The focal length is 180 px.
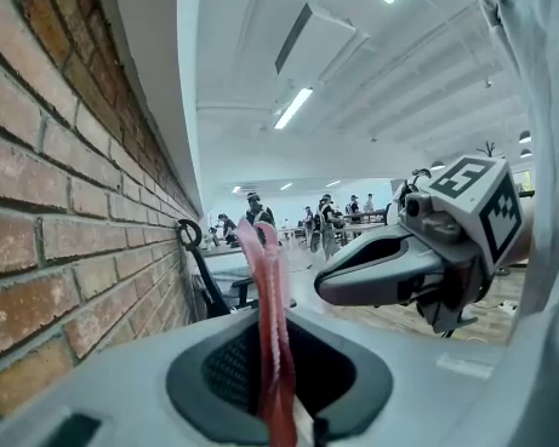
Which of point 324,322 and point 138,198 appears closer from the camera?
point 324,322

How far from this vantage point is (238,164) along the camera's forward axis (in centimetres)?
390.3

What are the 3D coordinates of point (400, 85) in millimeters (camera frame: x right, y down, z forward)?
(2318, -2576, 2616)

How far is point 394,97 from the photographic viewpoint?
9.717 feet

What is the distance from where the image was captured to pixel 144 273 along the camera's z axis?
401mm

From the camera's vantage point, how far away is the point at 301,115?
3576 mm

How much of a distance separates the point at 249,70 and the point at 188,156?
2.316 m

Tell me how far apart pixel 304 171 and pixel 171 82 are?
4.154 metres

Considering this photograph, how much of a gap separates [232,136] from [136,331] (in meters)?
4.173

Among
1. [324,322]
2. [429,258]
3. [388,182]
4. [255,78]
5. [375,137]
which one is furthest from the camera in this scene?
[388,182]

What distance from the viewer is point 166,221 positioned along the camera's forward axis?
0.762 metres

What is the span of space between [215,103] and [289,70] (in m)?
1.246

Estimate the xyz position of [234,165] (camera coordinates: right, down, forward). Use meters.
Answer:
(-0.991, -1.306, 3.891)

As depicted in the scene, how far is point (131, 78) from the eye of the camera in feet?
0.967

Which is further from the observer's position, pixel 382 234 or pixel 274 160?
pixel 274 160

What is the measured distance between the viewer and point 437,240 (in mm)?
131

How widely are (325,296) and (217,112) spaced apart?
328.1 centimetres

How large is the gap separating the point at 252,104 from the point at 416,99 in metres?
3.430

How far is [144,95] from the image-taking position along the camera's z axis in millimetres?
342

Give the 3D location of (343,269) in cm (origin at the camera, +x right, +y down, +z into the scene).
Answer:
(5.8, 4.2, 16.0)

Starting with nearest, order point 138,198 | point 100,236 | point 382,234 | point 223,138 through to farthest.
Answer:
point 382,234, point 100,236, point 138,198, point 223,138

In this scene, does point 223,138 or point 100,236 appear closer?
point 100,236

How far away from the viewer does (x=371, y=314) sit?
174.8 centimetres
